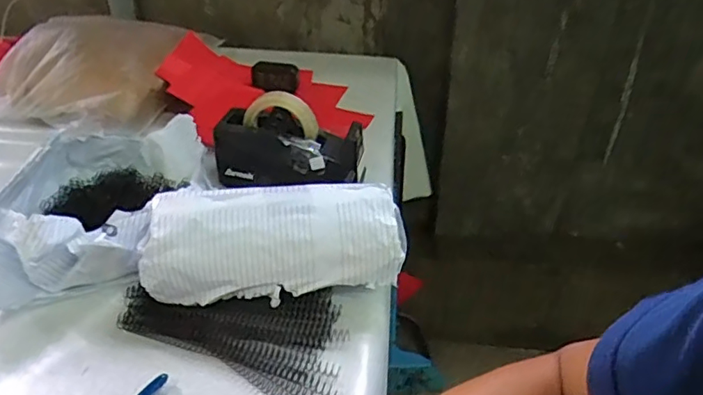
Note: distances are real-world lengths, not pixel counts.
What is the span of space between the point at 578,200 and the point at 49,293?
1.371 meters

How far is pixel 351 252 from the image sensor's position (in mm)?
548

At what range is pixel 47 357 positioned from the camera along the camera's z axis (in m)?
0.532

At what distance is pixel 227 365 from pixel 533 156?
3.720 ft

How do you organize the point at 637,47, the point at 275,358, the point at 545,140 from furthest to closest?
1. the point at 545,140
2. the point at 637,47
3. the point at 275,358

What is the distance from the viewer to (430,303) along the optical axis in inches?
63.13

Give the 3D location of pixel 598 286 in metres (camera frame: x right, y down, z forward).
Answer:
(0.726, 0.261, 1.585)

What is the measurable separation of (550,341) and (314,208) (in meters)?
1.504

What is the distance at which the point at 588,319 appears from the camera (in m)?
1.717

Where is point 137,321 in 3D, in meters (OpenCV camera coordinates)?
(-0.221, 0.128, 0.557)

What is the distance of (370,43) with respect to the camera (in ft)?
4.539

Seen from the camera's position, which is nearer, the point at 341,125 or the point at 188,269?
the point at 188,269

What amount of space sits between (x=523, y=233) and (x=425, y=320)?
0.393 metres

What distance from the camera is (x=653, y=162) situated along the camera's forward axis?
1489mm

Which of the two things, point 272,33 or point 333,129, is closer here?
point 333,129

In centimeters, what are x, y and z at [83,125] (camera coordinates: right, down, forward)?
(-40.9, -11.0, 82.2)

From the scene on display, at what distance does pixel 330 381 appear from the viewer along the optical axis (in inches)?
19.73

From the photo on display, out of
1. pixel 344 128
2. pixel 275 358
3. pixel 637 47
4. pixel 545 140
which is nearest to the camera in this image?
pixel 275 358

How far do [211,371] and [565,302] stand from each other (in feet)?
4.578

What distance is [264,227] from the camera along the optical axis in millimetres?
547

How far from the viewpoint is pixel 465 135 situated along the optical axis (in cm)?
154.8

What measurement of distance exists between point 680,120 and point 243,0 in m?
1.155

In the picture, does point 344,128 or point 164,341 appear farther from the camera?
point 344,128
